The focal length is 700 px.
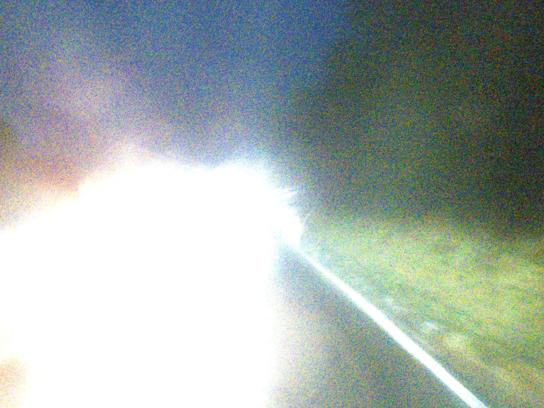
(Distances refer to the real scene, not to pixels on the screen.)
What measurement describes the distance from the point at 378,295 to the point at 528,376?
6.42 meters

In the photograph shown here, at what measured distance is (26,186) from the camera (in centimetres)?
2001

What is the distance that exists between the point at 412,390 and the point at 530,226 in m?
8.26

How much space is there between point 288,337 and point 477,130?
14.0 meters

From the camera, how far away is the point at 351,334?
880cm

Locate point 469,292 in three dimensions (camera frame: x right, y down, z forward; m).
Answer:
(3.36, 1.44, 11.88)

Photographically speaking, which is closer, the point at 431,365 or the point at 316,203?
the point at 431,365

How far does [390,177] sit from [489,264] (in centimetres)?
2115

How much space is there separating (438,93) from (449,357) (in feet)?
75.1

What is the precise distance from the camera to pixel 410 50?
29.0 metres

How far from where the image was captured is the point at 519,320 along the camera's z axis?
9.26 metres

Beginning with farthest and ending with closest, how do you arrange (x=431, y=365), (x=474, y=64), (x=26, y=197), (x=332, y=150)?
1. (x=332, y=150)
2. (x=474, y=64)
3. (x=26, y=197)
4. (x=431, y=365)

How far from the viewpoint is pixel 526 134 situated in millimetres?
17327

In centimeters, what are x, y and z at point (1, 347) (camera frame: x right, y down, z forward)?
(-299, 151, 781)

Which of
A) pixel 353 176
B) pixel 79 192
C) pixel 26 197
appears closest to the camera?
pixel 26 197

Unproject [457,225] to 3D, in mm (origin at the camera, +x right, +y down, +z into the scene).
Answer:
(4887, 543, 18420)

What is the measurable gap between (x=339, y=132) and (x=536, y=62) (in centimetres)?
4678

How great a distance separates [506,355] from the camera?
734 cm

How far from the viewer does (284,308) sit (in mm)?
10870

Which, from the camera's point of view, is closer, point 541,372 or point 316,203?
point 541,372

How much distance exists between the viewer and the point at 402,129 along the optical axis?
27.3 m

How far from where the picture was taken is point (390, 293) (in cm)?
1320

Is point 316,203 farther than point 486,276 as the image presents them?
Yes
